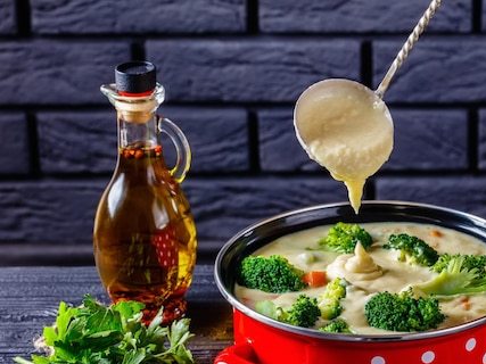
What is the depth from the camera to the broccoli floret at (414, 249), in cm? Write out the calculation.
Opposite edges: (385, 243), (438, 259)
Physical span across the line of sight ≈ 3.8 cm
Apparent span = √((438 − 385)² + (259 − 243)²) = 55 px
Focal length ≈ 1630 px
Depth = focal length × physical span ÷ apparent span = 1630 × 3.8 ÷ 55 = 112.6 cm
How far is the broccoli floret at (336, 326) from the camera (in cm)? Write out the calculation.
Opposite edges: (319, 328), (349, 330)
Physical span across the line of sight ≈ 1.9 cm
Apparent span = √((349 − 319)² + (330 − 328)²) = 30 px
Depth = focal length × physical span ÷ apparent span = 1630 × 1.9 ÷ 30 = 103.2 cm
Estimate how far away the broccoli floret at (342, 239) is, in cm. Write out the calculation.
Opposite edges: (320, 239), (372, 244)
Physical span across the line of sight ≈ 3.7 cm
Apparent span = √((372 − 320)² + (244 − 239)²) = 52 px
Depth = focal length × physical span ÷ apparent span = 1630 × 3.7 ÷ 52 = 116.0 cm
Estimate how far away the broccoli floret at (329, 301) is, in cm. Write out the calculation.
Opposite edges: (335, 278), (326, 319)
Physical span across the line of sight ≈ 2.8 cm
Apparent span = √((335 − 326)² + (319 − 278)²) = 42 px
Depth = focal length × physical span ÷ apparent span = 1630 × 2.8 ÷ 42 = 108.7 cm
